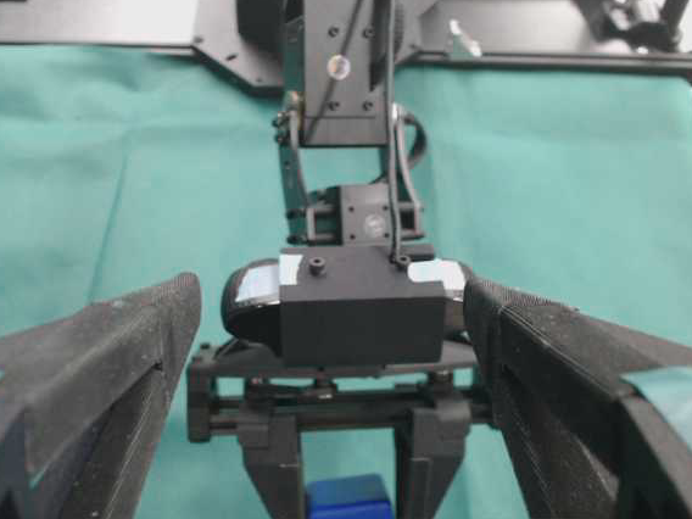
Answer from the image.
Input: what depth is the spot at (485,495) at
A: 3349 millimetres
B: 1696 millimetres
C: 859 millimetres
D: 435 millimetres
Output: D
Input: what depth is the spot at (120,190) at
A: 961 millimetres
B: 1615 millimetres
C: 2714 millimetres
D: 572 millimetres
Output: D
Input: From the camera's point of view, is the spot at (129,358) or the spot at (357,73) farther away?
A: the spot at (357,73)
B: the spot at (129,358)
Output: A
